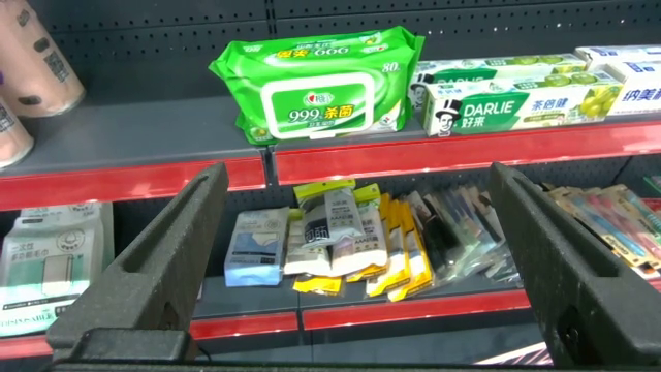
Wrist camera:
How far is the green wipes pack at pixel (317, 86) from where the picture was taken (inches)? The camera is 13.3 in from the green wipes pack at pixel (317, 86).
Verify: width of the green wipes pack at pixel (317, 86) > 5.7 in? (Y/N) N
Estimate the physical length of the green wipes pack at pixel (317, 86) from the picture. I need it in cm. It's about 18.1 cm long.
